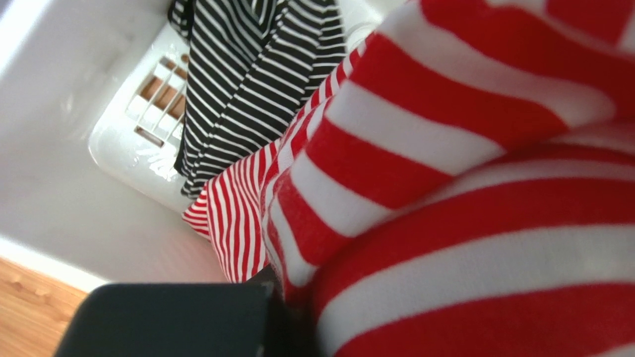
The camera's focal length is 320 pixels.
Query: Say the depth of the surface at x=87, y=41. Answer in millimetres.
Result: Around 203 millimeters.
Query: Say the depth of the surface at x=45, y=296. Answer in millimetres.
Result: Around 341 millimeters.
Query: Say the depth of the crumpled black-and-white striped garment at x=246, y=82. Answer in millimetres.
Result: Around 272 millimeters.
